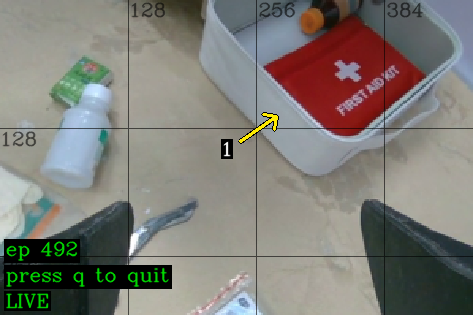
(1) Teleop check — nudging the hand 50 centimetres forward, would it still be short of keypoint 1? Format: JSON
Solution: {"result": false}
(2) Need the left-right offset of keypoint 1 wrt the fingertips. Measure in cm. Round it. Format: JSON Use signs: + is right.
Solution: {"right_cm": 3}
